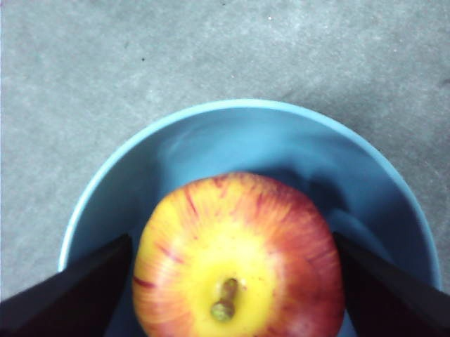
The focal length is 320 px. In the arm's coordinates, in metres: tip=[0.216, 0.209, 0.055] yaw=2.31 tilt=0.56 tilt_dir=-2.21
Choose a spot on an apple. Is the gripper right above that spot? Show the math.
Apple: pixel (235, 260)
Where the gripper would land: (233, 243)
Error right in the picture ≈ 0.004 m
Error up in the picture ≈ -0.003 m
Picture right, in the arm's axes = (cos(yaw), sin(yaw)) = (cos(2.31), sin(2.31)) = (-0.674, 0.739)
Picture up, in the arm's axes = (-sin(yaw), cos(yaw)) = (-0.739, -0.674)
Move = error right · picture right + error up · picture up = 0.004 · (-0.674, 0.739) + (-0.003) · (-0.739, -0.674) = (0.000, 0.005) m
New position = tip + move = (0.216, 0.209) + (0.000, 0.005) = (0.216, 0.214) m
Distance to move = √(0.000² + 0.005²) = 0.005 m
Lined up (within 0.02 m)? 0.005 < 0.02, so yes
